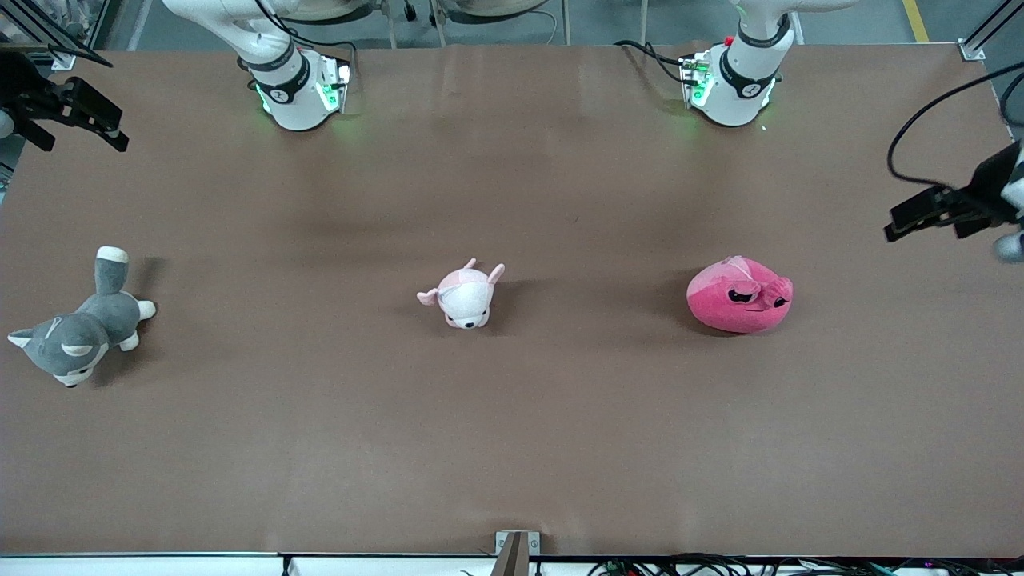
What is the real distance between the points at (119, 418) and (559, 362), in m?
0.890
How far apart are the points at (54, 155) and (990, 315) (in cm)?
213.8
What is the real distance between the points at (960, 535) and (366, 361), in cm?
115.7
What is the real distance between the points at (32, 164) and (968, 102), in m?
2.279
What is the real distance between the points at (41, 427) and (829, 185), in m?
1.750
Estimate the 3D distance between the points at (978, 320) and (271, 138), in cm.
162.4
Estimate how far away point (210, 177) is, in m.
1.251
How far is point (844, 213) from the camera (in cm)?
118.8
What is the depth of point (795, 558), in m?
0.947
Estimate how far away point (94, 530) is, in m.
0.981
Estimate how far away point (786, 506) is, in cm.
97.7
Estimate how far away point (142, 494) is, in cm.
99.8
